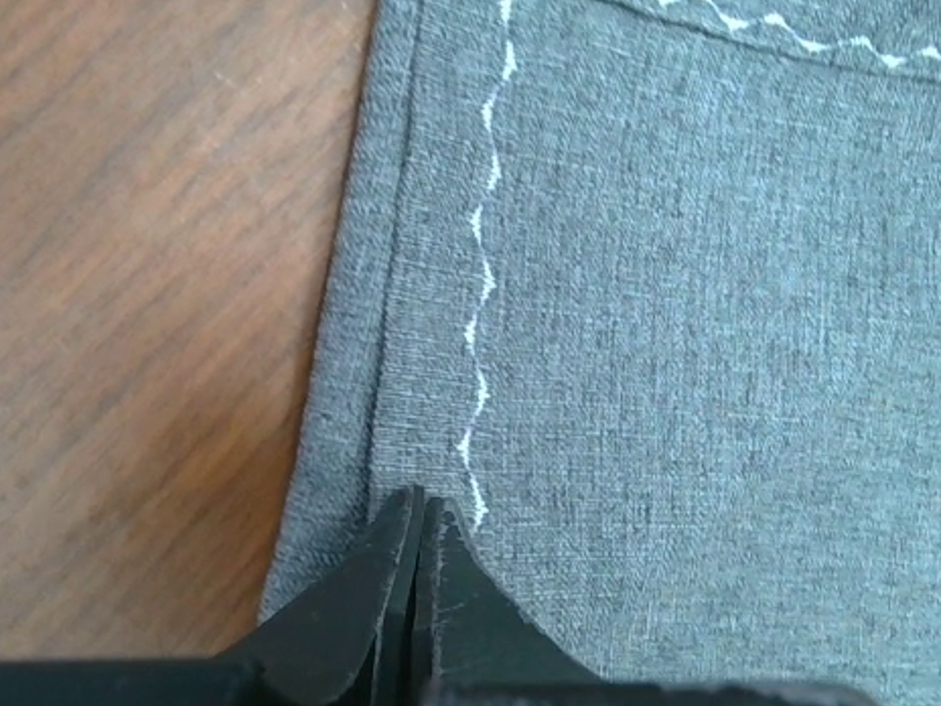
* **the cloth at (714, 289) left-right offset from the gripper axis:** 3 inches right
